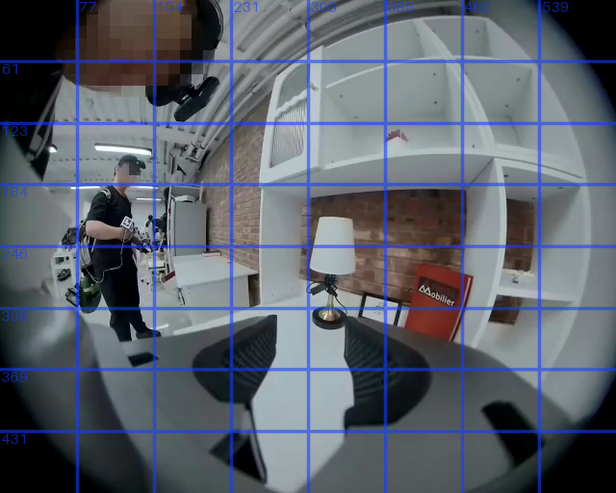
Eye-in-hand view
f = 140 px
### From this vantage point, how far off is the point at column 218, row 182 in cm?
189.7 cm

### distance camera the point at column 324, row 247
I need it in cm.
45.0 cm

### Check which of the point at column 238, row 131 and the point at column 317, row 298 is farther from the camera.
the point at column 238, row 131

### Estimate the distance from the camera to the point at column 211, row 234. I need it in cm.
211.8 cm

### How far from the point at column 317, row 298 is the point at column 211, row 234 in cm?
223.6 cm

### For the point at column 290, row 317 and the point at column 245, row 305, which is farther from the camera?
the point at column 245, row 305

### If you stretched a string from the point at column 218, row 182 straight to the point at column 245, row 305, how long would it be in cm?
185.8 cm

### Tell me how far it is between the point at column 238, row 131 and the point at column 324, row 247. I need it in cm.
206.0 cm

